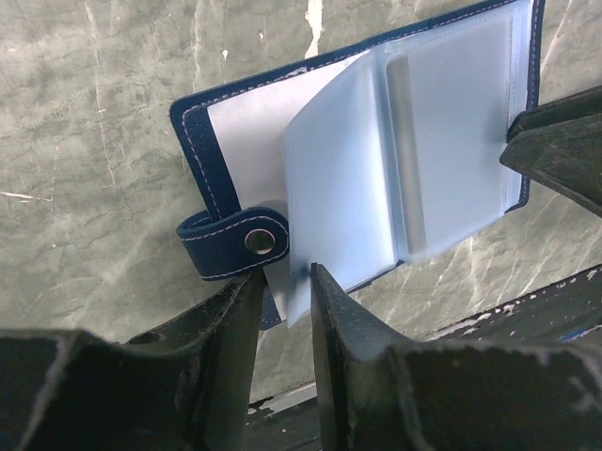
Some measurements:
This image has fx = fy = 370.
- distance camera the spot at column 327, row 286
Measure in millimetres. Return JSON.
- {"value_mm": 113}
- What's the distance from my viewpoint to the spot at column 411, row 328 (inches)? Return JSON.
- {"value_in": 8}
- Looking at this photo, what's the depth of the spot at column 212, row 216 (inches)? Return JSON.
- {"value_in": 5}
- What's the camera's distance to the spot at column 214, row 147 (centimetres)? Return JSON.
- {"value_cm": 13}
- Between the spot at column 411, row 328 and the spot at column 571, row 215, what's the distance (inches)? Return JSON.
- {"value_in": 5}
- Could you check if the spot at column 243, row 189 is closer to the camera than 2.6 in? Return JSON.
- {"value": false}
